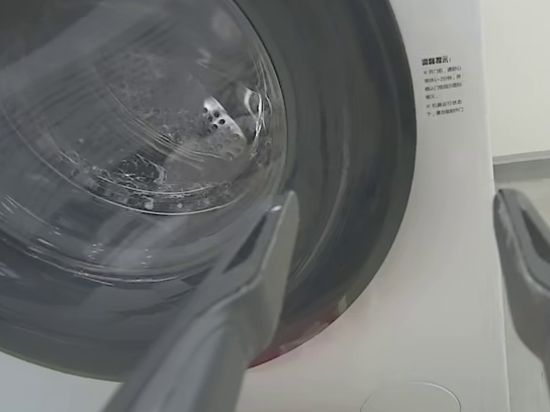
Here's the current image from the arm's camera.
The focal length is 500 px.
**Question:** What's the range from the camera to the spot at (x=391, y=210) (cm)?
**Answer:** ~40.0 centimeters.

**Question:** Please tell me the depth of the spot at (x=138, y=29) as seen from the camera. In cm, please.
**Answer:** ~43.6 centimeters.

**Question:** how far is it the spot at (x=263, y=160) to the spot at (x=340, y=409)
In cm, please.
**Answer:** ~29.6 centimeters.

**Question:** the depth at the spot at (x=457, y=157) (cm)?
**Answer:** ~40.2 centimeters.

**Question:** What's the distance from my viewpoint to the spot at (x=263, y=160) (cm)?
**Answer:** ~45.7 centimeters.

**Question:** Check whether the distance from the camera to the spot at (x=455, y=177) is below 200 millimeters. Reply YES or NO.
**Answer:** NO.

